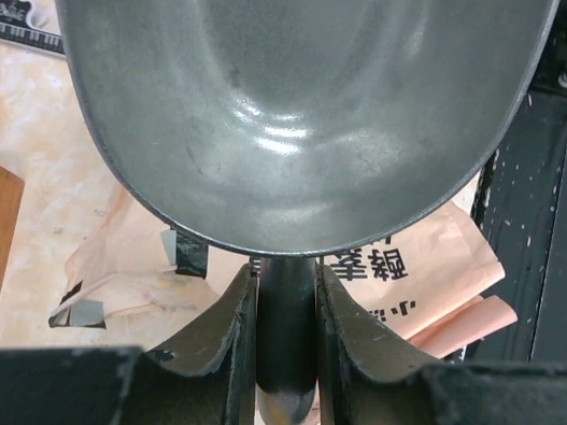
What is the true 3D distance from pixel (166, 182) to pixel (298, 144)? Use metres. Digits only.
0.038

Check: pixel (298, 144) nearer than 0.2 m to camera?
Yes.

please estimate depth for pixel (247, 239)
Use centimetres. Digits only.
9.8

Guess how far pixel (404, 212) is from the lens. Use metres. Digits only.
0.095

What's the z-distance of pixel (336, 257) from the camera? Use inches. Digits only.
9.9

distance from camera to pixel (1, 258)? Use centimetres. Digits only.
34.8

